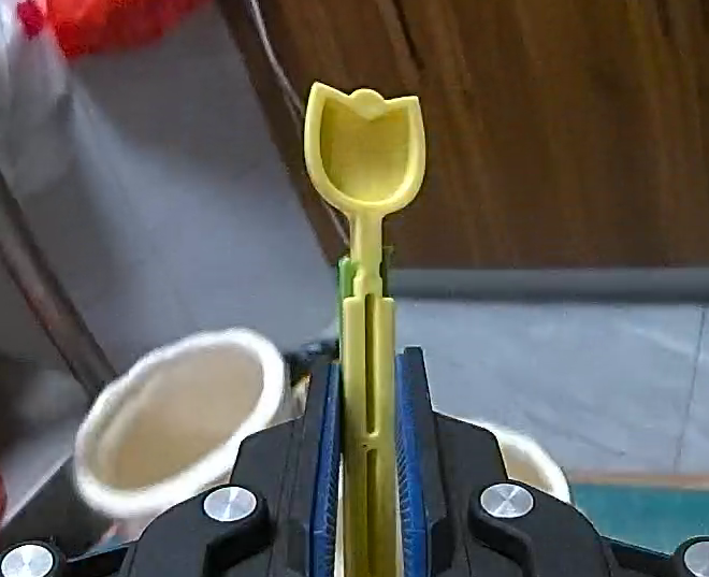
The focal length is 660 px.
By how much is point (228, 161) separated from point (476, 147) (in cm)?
46.0

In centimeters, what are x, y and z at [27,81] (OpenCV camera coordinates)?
(-40.1, -24.2, 70.7)

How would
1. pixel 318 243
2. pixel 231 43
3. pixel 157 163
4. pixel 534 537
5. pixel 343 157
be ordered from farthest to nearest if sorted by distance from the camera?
1. pixel 318 243
2. pixel 231 43
3. pixel 157 163
4. pixel 343 157
5. pixel 534 537

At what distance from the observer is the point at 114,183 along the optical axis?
1.01 metres

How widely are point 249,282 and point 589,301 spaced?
2.117 ft

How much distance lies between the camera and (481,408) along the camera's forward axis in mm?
1087

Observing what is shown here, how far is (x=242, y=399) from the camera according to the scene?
0.23 m

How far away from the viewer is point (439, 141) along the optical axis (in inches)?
43.84

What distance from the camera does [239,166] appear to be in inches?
48.46

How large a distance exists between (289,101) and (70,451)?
0.84 meters

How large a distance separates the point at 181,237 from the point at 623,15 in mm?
806

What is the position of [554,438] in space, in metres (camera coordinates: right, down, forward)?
(0.306, 0.237, 0.974)

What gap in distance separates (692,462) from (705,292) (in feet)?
1.12

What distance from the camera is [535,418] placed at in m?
1.02

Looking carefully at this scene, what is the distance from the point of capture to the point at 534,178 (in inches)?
41.98

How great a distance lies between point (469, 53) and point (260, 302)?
623 mm

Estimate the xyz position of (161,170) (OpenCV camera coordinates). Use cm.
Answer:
(-33.0, -19.7, 108.5)

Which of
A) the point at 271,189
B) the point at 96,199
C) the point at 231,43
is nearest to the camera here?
the point at 96,199

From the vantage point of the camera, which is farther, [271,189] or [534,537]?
[271,189]

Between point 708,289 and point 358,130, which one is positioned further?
point 708,289

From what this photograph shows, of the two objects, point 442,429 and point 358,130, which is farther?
point 358,130

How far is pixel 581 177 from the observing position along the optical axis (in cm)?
102.2

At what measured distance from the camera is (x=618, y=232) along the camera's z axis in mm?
1052
